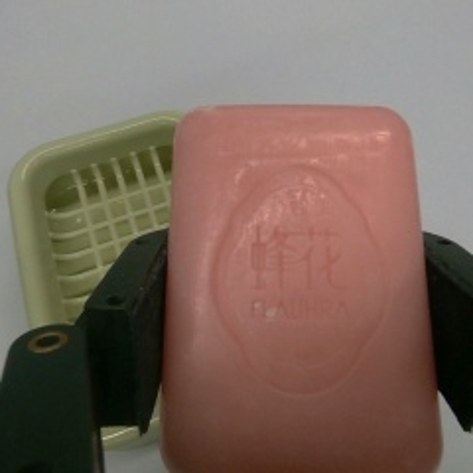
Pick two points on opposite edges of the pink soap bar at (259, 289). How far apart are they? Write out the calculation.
True size ~ 4.9 cm
Edge pixels: (168, 289), (424, 289)
Size in pixels = 424 - 168 = 256 px
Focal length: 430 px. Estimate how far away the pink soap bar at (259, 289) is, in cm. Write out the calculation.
Distance = focal length * true size / size in pixels = 430 * 4.9 / 256 = 8.2 cm
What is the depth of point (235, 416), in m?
0.07
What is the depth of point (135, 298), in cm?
7.1
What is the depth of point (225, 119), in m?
0.09
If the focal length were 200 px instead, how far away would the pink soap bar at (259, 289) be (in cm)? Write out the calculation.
Distance = focal length * true size / size in pixels = 200 * 4.9 / 256 = 3.8 cm
